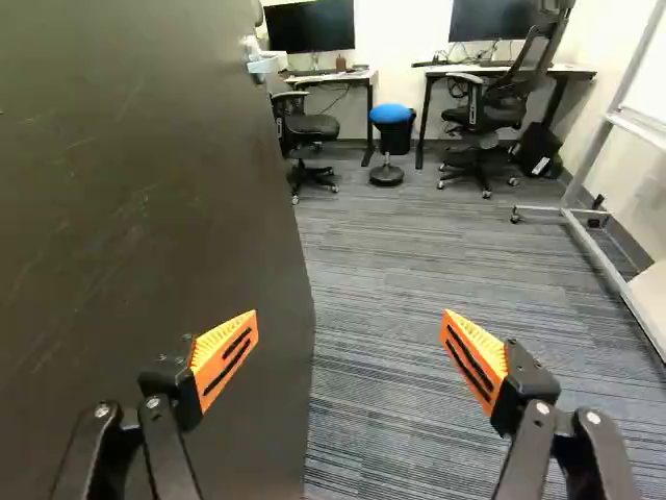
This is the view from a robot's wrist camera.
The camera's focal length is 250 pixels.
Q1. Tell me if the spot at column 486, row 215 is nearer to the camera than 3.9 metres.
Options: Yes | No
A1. Yes

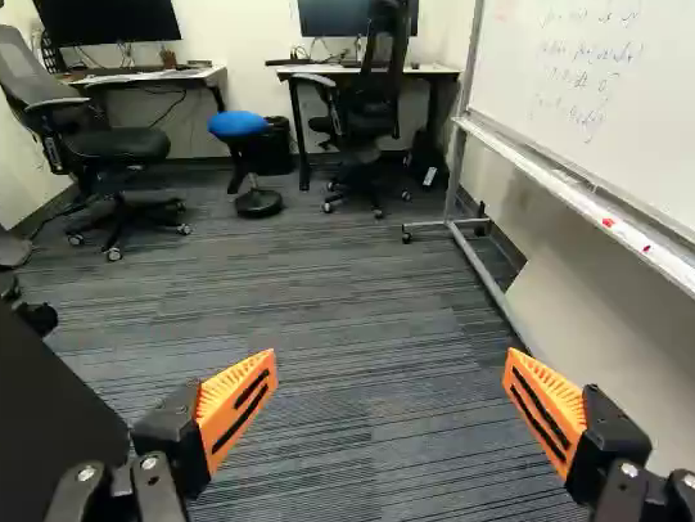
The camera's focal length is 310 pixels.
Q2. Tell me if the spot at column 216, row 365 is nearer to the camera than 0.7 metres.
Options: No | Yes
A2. No

